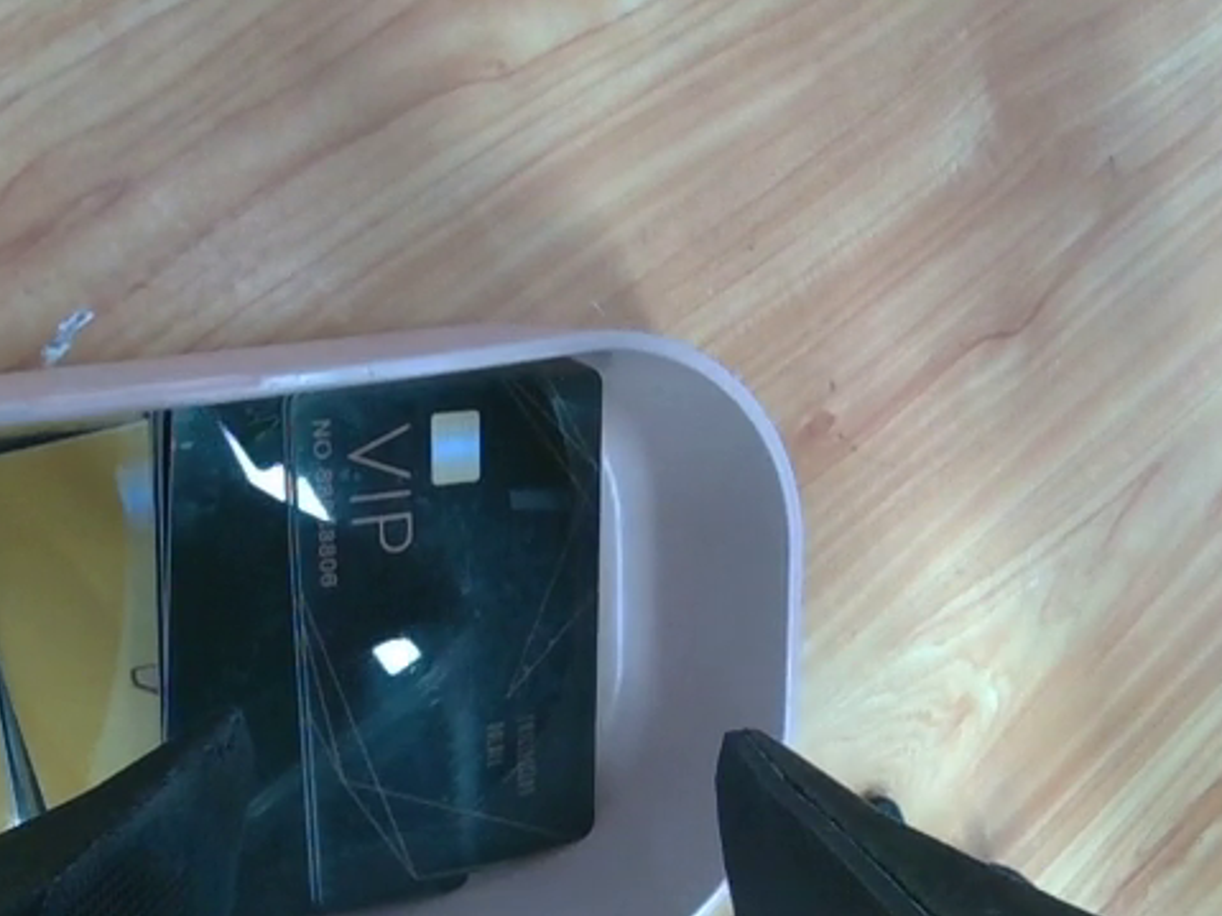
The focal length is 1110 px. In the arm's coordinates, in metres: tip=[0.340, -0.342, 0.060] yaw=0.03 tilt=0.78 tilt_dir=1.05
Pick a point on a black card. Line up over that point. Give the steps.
Black card: pixel (383, 506)
Going straight down, the gripper lands at: (398, 672)
Gap right in the image ≈ -0.003 m
Gap up in the image ≈ 0.026 m
Image right, in the arm's axes = (cos(yaw), sin(yaw)) = (cos(0.03), sin(0.03)) = (1.000, 0.030)
Image up, in the arm's axes = (-sin(yaw), cos(yaw)) = (-0.030, 1.000)
Move = gap right × image right + gap up × image up = -0.003 × (1.000, 0.030) + 0.026 × (-0.030, 1.000) = (-0.004, 0.026) m
Target = tip + move = (0.340, -0.342) + (-0.004, 0.026) = (0.336, -0.316) m
Length of the move = √((-0.004)² + 0.026²) = 0.026 m
Lined up before moving (within 0.02 m)? 0.026 ≥ 0.02, so no
